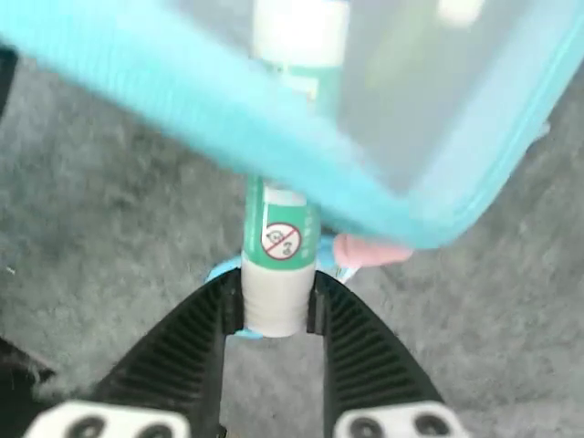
Taking 130 millimetres as the threshold, is the surface at <151, 288> beyond it from the camera? Reply YES or NO.
YES
how far away is the surface at <425, 331> from the camera in this shot
Report lengths in millimeters. A rough figure will do. Just the number.
220
how far away is the surface at <425, 331> from the surface at <233, 246>
Report lengths in millimeters. A rough figure will do. Just the number.
112
